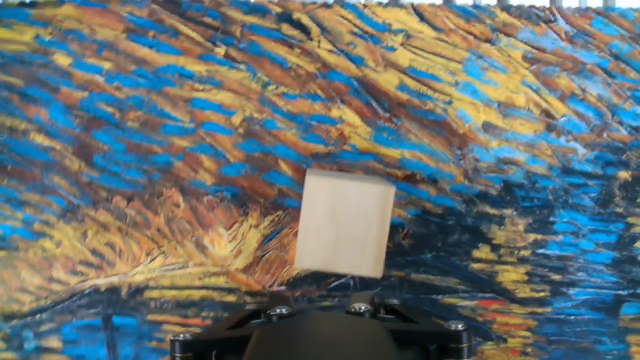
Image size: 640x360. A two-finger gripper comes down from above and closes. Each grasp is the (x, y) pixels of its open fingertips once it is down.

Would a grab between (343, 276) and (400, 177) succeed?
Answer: Yes

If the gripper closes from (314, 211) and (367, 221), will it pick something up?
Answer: No

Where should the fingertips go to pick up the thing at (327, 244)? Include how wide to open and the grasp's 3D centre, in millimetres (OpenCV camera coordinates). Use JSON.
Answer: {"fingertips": [[285, 209], [396, 223]], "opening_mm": 82, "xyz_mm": [12, 22, 328]}

